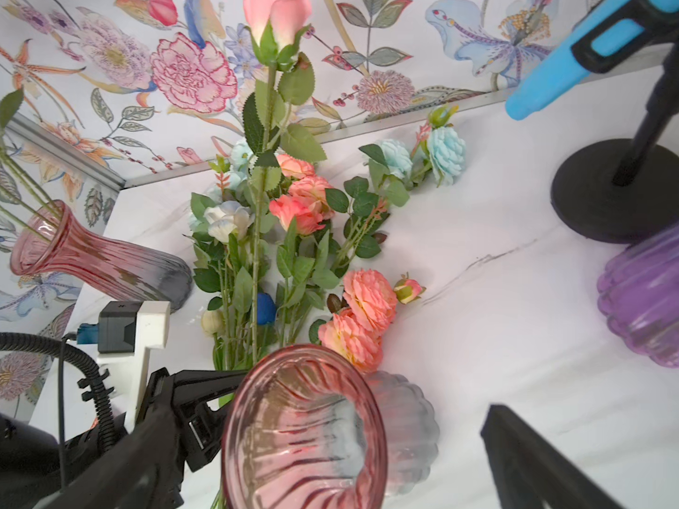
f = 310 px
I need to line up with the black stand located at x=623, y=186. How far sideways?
29.9 cm to the right
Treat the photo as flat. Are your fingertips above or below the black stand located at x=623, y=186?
below
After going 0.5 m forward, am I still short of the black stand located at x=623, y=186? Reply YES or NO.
NO
